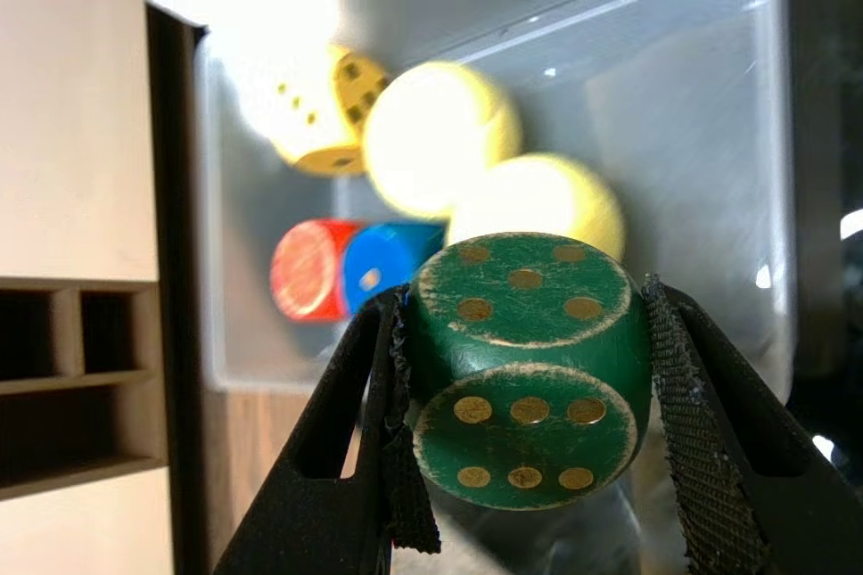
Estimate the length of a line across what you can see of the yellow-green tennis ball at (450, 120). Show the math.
True span: about 6.5 cm
Edges: (376, 188), (492, 83)
Span in pixels = sqrt((492 - 376)^2 + (188 - 83)^2) = 156 px
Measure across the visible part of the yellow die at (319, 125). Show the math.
True span: about 6.2 cm
Edges: (307, 172), (340, 47)
Span in pixels = sqrt((340 - 307)^2 + (172 - 47)^2) = 129 px
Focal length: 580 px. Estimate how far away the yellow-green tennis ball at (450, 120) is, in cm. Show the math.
Distance = focal length * true span / span in pixels = 580 * 6.5 / 156 = 24.2 cm
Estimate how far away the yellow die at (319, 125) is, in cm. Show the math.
Distance = focal length * true span / span in pixels = 580 * 6.2 / 129 = 27.9 cm
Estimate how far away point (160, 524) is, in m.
1.091
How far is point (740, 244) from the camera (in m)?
0.212
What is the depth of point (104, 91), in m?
1.083
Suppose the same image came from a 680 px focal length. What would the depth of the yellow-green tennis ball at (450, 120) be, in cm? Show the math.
Distance = focal length * true span / span in pixels = 680 * 6.5 / 156 = 28.3 cm
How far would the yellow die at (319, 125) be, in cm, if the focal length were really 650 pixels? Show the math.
Distance = focal length * true span / span in pixels = 650 * 6.2 / 129 = 31.2 cm
